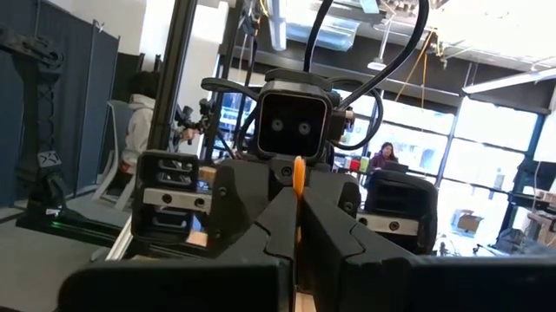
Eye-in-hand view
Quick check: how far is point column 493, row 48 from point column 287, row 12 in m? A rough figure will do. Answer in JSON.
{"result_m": 2.9}

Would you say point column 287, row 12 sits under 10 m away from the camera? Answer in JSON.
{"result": true}

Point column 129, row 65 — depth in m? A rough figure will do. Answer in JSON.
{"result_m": 3.4}

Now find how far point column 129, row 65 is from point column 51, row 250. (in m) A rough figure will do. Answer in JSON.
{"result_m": 3.3}

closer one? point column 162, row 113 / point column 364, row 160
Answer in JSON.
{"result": "point column 162, row 113"}

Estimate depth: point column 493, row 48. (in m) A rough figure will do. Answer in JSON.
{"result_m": 3.8}

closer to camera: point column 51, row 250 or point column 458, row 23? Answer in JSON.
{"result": "point column 51, row 250"}

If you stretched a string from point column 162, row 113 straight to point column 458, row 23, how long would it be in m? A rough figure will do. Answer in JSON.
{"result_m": 4.2}

